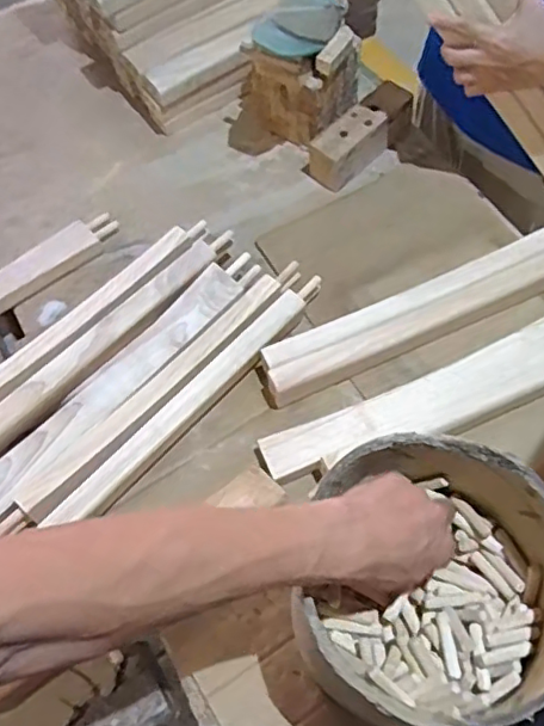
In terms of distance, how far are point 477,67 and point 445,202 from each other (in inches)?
6.94

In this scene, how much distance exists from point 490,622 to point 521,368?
0.291 meters

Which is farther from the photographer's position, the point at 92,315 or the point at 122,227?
the point at 122,227

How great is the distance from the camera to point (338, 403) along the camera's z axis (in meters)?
0.753

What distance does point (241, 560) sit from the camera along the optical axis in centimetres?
40.5

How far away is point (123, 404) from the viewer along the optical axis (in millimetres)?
714

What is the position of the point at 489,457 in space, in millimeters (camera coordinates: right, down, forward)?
(172, 75, 525)

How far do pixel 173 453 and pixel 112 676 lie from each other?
0.745ft

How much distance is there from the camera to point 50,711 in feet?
1.999

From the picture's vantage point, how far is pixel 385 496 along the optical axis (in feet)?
1.628

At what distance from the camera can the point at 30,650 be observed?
13.53 inches

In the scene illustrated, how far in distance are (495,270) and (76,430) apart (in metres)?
0.493

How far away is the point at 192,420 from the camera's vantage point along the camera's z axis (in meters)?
0.721

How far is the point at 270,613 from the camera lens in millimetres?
643

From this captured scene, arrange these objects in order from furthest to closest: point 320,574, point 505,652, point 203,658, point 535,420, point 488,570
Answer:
1. point 535,420
2. point 203,658
3. point 488,570
4. point 505,652
5. point 320,574

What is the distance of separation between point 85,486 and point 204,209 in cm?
40.8

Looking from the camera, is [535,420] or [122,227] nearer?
[535,420]

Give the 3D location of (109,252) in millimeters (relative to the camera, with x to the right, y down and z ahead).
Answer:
(-212, -143, 868)

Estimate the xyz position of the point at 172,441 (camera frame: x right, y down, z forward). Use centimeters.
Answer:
(-10.7, 8.4, 71.4)

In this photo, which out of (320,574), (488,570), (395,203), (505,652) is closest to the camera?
(320,574)

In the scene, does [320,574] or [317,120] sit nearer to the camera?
[320,574]

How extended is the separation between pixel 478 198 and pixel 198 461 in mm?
483

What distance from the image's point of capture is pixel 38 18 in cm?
107.9
